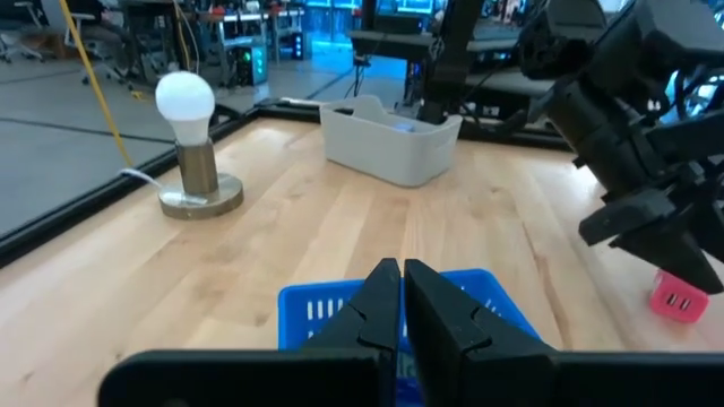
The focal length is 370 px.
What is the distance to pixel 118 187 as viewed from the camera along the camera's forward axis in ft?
1.479

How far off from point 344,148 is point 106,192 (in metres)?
0.316

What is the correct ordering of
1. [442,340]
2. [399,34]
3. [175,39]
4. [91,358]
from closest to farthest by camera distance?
[442,340] < [91,358] < [399,34] < [175,39]

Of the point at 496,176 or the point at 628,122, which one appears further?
the point at 496,176

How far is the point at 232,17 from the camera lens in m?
4.250

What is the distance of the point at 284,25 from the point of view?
4722 mm

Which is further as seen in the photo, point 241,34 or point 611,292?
point 241,34

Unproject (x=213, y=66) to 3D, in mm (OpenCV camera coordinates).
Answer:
(-1833, -1717, 4410)

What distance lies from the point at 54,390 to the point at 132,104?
4573 millimetres

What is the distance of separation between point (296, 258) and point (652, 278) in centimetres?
36.2

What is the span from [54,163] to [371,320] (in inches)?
131.51

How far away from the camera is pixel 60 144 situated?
2.882 metres

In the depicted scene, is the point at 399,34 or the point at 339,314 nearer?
the point at 339,314

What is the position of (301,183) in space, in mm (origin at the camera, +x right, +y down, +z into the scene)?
(-90, -34, 520)

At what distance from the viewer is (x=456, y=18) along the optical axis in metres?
0.589

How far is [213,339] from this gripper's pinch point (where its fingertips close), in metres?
0.223

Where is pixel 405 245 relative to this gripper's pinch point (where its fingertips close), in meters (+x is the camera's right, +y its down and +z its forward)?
(0.034, 0.022, 0.291)

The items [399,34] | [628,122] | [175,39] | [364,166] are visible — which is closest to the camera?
[628,122]

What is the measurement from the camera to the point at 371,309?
0.072 meters

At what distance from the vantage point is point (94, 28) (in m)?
3.880

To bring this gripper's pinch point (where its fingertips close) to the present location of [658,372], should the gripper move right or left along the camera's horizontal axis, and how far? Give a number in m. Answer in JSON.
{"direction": "right", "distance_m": 0.018}

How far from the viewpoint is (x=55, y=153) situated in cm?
272.3

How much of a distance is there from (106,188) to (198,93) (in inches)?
6.96

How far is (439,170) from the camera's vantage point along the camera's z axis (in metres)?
0.564

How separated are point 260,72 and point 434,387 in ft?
16.034

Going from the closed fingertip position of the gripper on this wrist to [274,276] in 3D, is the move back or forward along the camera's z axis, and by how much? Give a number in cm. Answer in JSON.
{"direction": "forward", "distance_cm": 23.3}

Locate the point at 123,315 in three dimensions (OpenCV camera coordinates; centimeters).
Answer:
(-19.2, 8.6, 28.9)
